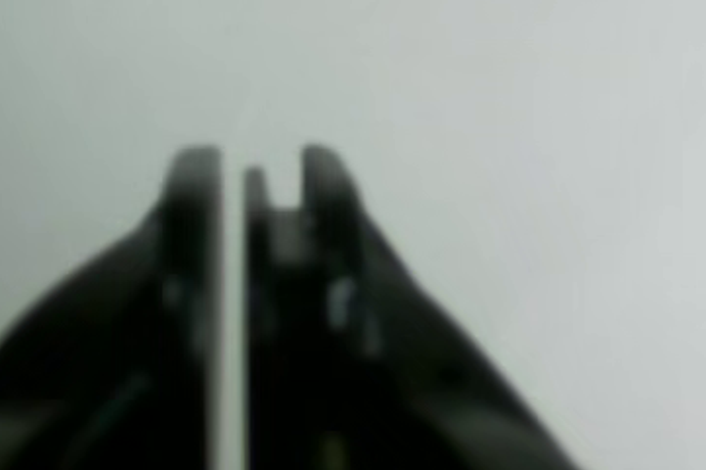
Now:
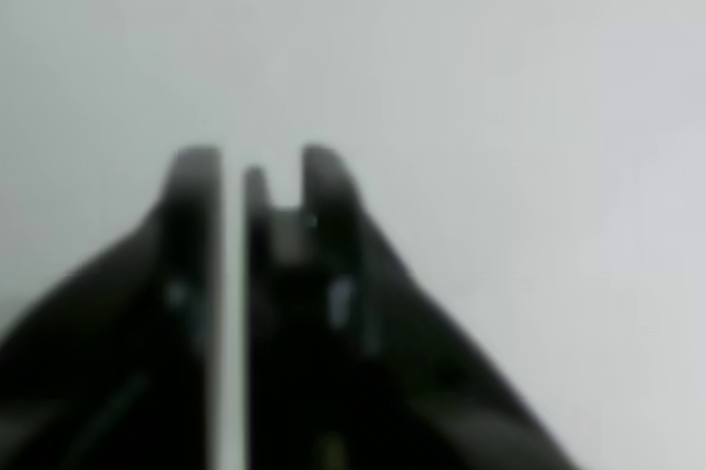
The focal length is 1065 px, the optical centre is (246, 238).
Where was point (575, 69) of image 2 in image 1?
[525, 93]
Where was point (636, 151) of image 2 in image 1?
[586, 164]
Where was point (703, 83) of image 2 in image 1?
[644, 97]
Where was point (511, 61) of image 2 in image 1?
[465, 90]
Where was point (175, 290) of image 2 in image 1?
on the gripper
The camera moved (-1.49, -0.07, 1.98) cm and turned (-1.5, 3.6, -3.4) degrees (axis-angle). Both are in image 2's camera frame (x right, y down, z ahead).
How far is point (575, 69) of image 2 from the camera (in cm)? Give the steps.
In image 1: (525, 93)
Lens distortion: small
With the camera's turn undone = (525, 93) rotated by (1.5, -3.6, 3.4) degrees = (464, 82)
Disparity in x = 464 − 575 = -111 px
Pixels from centre = 464 − 246 = 218 px
Depth = (focal length × move right − pixels from centre × move ahead) / disparity = (1065 × (-1.49) − 218 × 1.98) / (-111) = (-1586.85 − 431.64) / (-111) = -2018.49 / (-111) = 18.2 cm
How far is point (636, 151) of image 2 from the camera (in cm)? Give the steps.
In image 1: (586, 164)
Lens distortion: small
With the camera's turn undone = (586, 164) rotated by (1.5, -3.6, 3.4) degrees = (519, 156)
Disparity in x = 519 − 636 = -117 px
Pixels from centre = 519 − 246 = 273 px
Depth = (focal length × move right − pixels from centre × move ahead) / disparity = (1065 × (-1.49) − 273 × 1.98) / (-117) = (-1586.85 − 540.54) / (-117) = -2127.39 / (-117) = 18.2 cm
